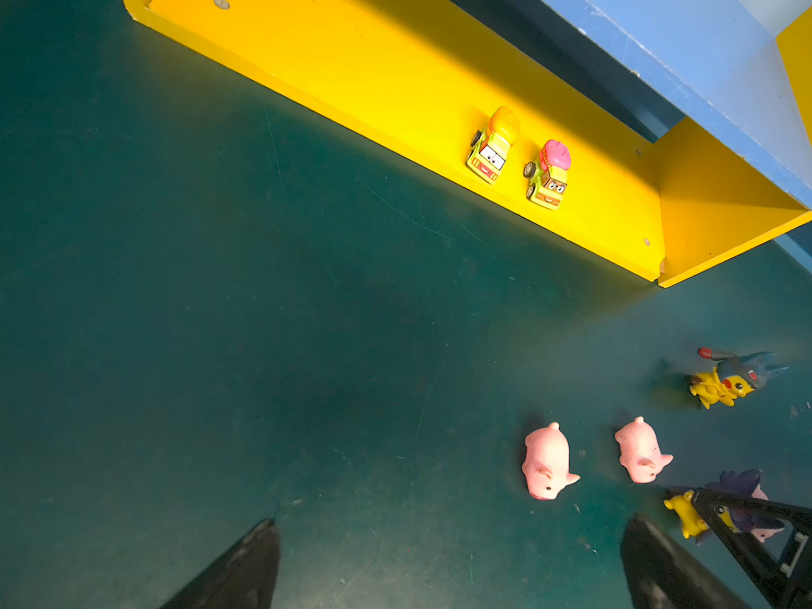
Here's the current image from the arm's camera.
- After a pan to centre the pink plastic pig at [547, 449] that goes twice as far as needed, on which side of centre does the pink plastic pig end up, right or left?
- left
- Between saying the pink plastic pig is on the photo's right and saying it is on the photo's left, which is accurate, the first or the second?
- the first
